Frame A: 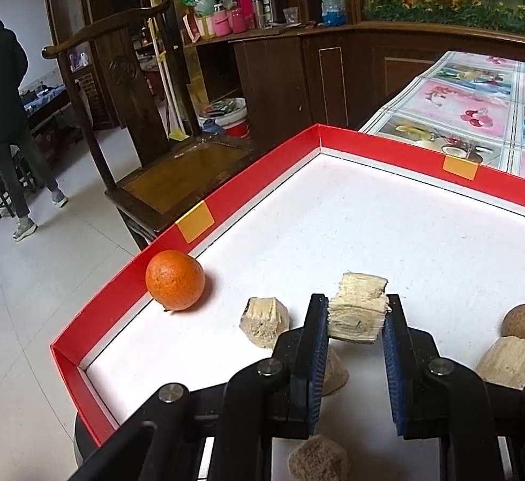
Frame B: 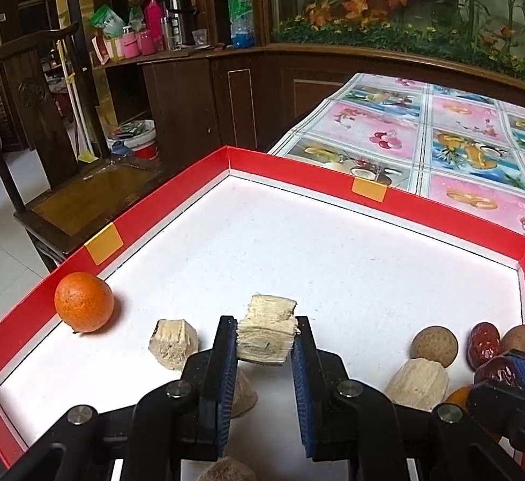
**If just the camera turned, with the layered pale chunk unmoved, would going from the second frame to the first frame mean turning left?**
Yes.

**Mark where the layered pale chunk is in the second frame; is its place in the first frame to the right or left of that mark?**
Right.

